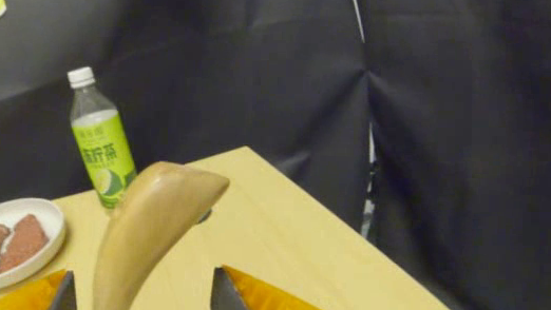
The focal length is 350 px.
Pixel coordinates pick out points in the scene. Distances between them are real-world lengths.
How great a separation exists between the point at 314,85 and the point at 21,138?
619 millimetres

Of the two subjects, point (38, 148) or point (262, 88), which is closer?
point (38, 148)

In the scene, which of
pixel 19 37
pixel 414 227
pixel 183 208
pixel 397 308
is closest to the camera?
pixel 183 208

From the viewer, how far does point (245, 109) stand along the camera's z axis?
2.305 ft

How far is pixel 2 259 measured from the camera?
27.2 centimetres

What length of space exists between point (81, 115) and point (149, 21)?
0.297 m

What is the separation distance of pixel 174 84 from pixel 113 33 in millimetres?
159

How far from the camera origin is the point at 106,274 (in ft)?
0.324

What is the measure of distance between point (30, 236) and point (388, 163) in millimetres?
804

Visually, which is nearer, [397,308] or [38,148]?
[397,308]

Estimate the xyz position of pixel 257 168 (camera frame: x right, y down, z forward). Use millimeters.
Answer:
(-26, 21, 488)

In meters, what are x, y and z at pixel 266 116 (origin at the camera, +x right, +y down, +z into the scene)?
(-0.018, -0.093, 0.734)

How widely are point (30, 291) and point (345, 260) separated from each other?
10.21 inches

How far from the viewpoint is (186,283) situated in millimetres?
280

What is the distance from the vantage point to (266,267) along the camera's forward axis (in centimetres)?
29.8

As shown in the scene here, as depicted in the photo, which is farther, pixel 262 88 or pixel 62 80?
pixel 262 88

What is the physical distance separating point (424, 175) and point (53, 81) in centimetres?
82.0

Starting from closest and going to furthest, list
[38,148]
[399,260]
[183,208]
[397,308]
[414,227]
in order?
[183,208], [397,308], [38,148], [414,227], [399,260]

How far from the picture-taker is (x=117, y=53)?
52.2cm

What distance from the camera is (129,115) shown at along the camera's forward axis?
0.574m

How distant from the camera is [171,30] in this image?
562 millimetres

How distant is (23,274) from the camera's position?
26.0 centimetres

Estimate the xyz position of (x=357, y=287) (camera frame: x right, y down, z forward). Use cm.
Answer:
(7.9, 12.1, 26.3)
